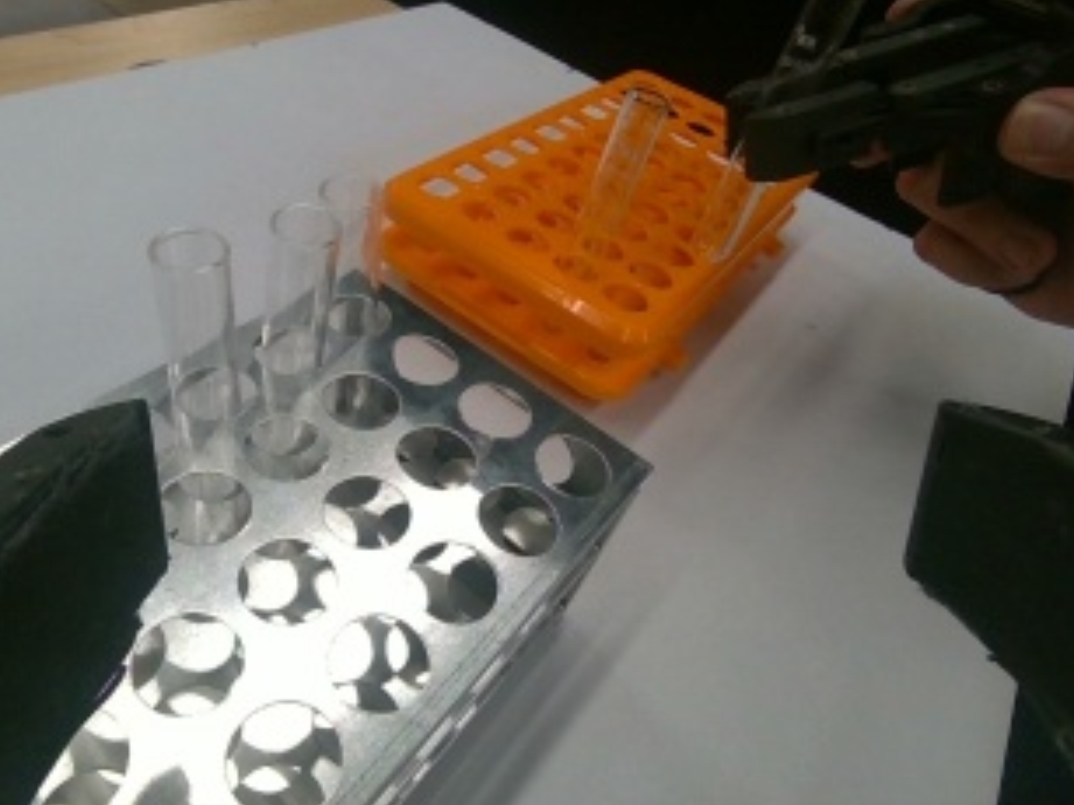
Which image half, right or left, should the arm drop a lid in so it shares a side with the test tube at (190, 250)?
left

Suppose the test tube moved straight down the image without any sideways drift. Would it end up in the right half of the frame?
no

